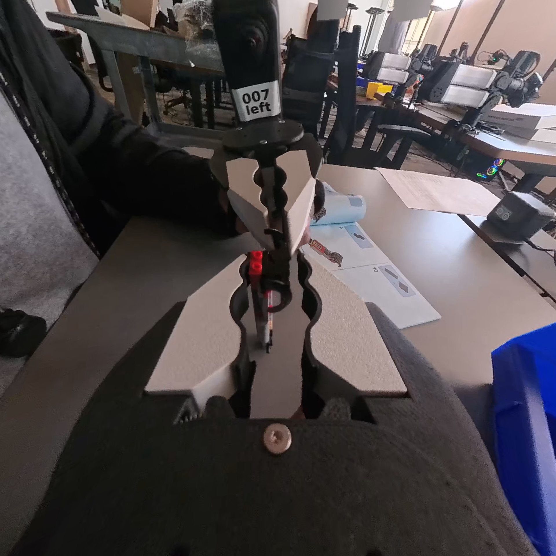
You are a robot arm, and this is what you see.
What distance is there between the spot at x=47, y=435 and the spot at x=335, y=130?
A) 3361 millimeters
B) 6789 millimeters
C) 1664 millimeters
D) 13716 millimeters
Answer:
C
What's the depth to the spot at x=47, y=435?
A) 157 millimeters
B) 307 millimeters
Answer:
A
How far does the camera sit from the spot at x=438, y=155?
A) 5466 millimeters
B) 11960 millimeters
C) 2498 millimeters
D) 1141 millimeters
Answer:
D
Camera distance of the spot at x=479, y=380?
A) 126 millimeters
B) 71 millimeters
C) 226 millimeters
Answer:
C
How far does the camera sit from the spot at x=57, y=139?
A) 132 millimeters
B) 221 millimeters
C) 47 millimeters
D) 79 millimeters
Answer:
B
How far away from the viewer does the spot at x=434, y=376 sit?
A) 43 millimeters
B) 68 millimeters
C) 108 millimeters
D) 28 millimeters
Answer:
B
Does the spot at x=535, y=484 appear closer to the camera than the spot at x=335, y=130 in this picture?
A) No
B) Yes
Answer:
B
